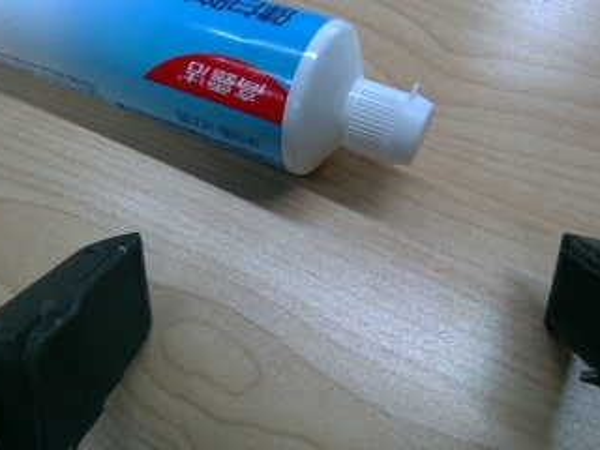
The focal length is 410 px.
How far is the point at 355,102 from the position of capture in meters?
0.092

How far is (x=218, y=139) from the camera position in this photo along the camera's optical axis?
103mm

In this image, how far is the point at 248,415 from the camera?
89 millimetres

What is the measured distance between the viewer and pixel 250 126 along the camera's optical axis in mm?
94

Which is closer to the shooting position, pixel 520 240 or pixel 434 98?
pixel 520 240

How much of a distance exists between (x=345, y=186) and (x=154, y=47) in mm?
59

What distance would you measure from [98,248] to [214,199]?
4.2 centimetres

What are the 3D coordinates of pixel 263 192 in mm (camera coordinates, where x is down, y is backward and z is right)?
(-9, -114, -10)

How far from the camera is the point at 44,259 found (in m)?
0.107

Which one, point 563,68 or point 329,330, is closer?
point 329,330

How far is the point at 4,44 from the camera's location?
11.6cm

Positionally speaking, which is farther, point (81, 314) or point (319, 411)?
point (319, 411)

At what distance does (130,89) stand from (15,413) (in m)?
0.078

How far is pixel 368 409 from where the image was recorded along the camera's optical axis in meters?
0.089

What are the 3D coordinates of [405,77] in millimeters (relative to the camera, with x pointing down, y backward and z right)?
(-48, -132, 35)

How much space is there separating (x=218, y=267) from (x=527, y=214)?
0.084 m

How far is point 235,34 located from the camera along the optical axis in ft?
0.295

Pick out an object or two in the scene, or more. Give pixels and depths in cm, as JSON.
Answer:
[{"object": "toothpaste tube", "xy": [147, 64], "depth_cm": 9.8}]
